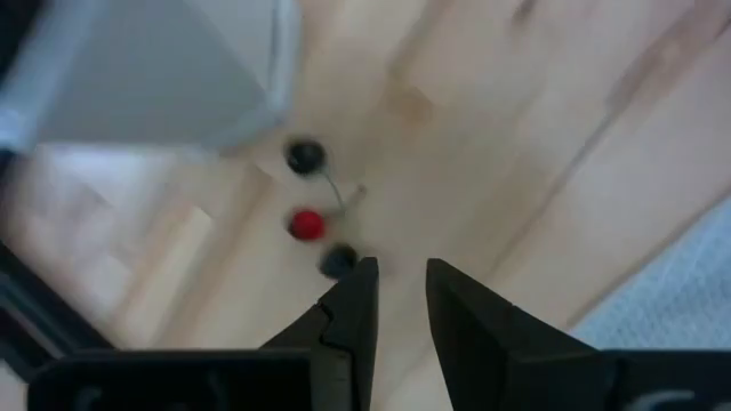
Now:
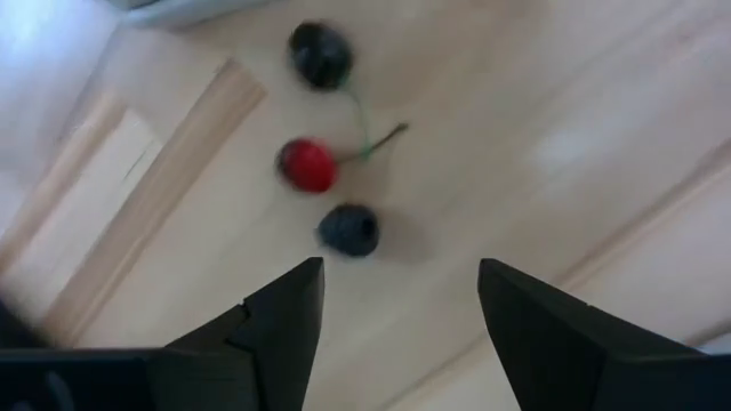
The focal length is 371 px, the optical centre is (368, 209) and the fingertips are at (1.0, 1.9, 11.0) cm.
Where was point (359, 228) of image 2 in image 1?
[342, 259]
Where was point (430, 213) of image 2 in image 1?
[389, 243]
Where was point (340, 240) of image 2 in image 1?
[334, 270]
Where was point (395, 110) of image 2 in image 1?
[358, 180]
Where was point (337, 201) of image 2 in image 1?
[328, 243]
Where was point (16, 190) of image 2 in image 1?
[123, 269]
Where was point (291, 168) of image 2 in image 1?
[294, 226]
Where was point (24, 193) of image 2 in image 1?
[128, 271]
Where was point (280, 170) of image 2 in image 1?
[290, 229]
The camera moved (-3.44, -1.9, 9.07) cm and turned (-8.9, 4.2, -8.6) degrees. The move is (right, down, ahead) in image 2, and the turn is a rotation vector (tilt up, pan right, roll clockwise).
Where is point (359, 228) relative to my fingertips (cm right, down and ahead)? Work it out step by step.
In image 1: (342, 259)
Lens distortion: small
With the camera's turn undone = (342, 259) rotated by (8.9, -4.2, 8.6) degrees = (312, 195)
Parallax in x = 312 − 359 = -47 px
Pixels from centre = 312 − 368 = -56 px
Depth = (focal length × move right − pixels from centre × move ahead) ÷ parallax = (371 × (-3.44) − (-56) × 9.07) ÷ (-47) = (-1276.24 − (-507.92)) ÷ (-47) = -768.32 ÷ (-47) = 16.3 cm
Right of the camera = (x − centre x) × depth ÷ focal length = (359 − 368) × 16.3 ÷ 371 = -0.4 cm
Down from the camera = (y − centre y) × depth ÷ focal length = (228 − 209) × 16.3 ÷ 371 = 0.8 cm
Offset = (right, down, depth) − fingertips = (-0.4, 0.8, 16.3) − (1.0, 1.9, 11.0) = (-1.4, -1.1, 5.3) cm
Between the fingers? no
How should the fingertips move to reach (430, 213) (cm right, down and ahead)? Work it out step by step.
In image 1: (389, 243)
Lens distortion: small
With the camera's turn undone = (389, 243) rotated by (8.9, -4.2, 8.6) degrees = (361, 186)
Parallax in x = 361 − 430 = -69 px
Pixels from centre = 361 − 368 = -7 px
Depth = (focal length × move right − pixels from centre × move ahead) ÷ parallax = (371 × (-3.44) − (-7) × 9.07) ÷ (-69) = (-1276.24 − (-63.49)) ÷ (-69) = -1212.75 ÷ (-69) = 17.6 cm
Right of the camera = (x − centre x) × depth ÷ focal length = (430 − 368) × 17.6 ÷ 371 = 2.9 cm
Down from the camera = (y − centre y) × depth ÷ focal length = (213 − 209) × 17.6 ÷ 371 = 0.2 cm
Offset = (right, down, depth) − fingertips = (2.9, 0.2, 17.6) − (1.0, 1.9, 11.0) = (1.9, -1.7, 6.6) cm
Between the fingers? no
